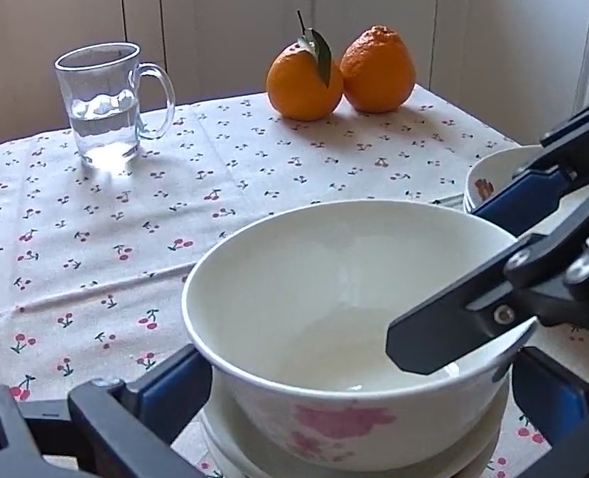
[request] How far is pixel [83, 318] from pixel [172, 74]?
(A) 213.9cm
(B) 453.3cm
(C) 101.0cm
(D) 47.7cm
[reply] C
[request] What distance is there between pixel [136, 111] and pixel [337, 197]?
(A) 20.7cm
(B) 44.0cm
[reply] A
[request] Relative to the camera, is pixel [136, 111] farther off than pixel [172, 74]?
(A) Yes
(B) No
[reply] B
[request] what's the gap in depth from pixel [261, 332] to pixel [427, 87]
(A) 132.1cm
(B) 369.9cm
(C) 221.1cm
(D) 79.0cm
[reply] A
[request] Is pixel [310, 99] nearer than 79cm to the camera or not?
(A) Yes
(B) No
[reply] A
